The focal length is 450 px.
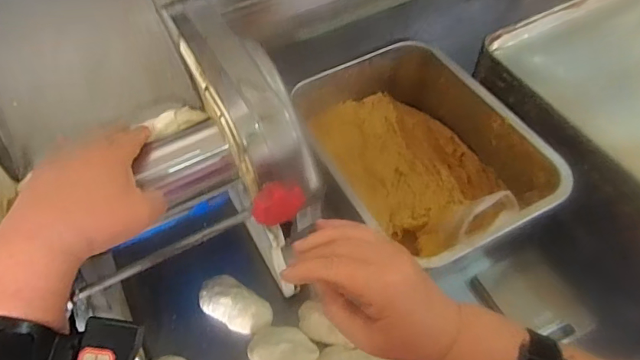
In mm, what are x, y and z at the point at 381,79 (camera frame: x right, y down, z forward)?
(105, -173, 783)

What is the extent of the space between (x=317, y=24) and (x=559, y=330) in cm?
77.1

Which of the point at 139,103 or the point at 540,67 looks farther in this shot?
the point at 540,67

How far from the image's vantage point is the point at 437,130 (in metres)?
0.738

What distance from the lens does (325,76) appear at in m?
0.715

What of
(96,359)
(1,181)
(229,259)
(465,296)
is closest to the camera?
(96,359)

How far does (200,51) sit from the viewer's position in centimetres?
40.8

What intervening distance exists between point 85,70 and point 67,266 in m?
0.245

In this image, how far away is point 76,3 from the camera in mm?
440

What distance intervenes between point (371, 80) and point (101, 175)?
54.9 centimetres

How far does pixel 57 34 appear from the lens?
43.4 centimetres

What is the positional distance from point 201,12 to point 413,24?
0.688 metres

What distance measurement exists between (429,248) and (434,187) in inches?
5.47

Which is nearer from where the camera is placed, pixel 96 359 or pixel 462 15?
pixel 96 359

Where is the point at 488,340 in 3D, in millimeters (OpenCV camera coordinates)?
(120, 114, 328)

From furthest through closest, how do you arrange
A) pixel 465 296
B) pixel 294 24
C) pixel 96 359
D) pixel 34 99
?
pixel 294 24, pixel 465 296, pixel 34 99, pixel 96 359

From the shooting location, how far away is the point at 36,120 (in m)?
0.411

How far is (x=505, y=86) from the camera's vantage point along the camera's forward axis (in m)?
0.671

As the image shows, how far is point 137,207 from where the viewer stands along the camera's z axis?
1.035 feet

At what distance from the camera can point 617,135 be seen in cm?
60.8

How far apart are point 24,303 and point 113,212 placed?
0.256 ft

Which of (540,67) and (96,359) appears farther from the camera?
(540,67)

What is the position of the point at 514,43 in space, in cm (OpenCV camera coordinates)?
(30.5, -21.6, 73.2)
